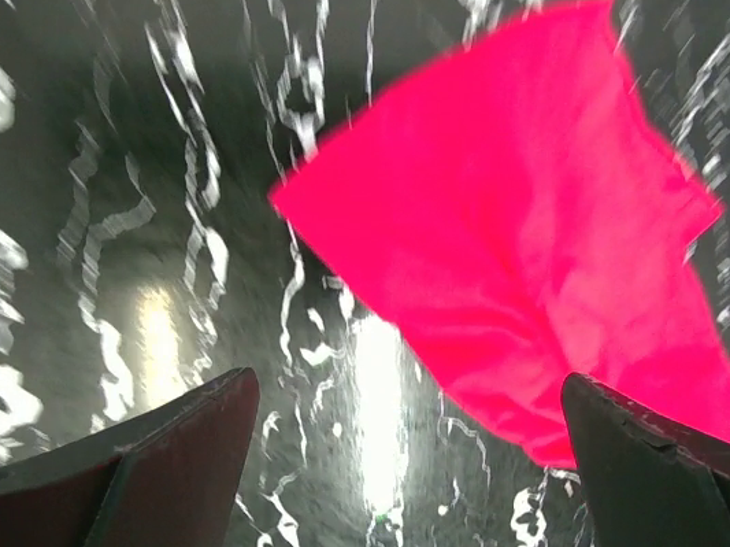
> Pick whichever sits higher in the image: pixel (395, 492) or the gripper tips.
the gripper tips
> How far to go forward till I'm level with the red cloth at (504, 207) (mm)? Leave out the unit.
155
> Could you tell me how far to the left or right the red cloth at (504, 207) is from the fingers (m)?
0.049 to the right
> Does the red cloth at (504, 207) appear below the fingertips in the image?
no
